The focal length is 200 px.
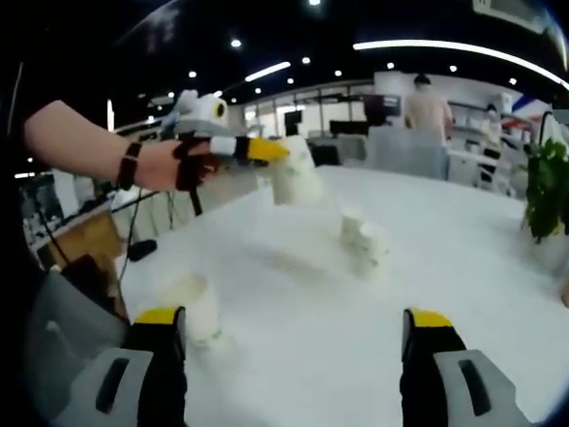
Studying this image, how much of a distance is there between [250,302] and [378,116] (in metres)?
3.08

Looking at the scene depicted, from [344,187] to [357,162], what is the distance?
1338mm

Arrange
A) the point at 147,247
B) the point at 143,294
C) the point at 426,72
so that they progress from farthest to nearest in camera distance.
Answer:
the point at 426,72, the point at 147,247, the point at 143,294

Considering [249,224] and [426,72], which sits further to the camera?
[426,72]

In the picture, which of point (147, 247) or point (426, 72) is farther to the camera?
point (426, 72)

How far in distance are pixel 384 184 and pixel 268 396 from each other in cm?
84.4

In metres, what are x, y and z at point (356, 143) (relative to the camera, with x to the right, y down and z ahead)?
(0.717, -0.705, 1.896)

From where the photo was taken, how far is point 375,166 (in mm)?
1062

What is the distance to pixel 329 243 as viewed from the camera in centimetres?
43.9

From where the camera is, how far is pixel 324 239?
0.46 m

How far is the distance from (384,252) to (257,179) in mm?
4322

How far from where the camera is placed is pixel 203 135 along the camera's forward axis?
0.25m

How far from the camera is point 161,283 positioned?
358mm

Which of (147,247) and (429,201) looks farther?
(429,201)

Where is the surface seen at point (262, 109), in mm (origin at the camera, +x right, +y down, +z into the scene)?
(-621, -2880, 5192)

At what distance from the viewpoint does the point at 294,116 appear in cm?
463.4

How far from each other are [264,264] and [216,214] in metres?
0.36

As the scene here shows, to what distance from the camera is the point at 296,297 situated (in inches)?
11.97

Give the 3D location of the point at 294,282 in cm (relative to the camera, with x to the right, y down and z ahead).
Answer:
(1.7, 11.8, 33.9)

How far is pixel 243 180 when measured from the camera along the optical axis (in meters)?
4.60

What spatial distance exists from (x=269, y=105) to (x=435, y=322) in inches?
234.07

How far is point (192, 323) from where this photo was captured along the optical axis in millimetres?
179

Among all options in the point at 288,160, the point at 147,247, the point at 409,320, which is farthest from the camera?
the point at 147,247
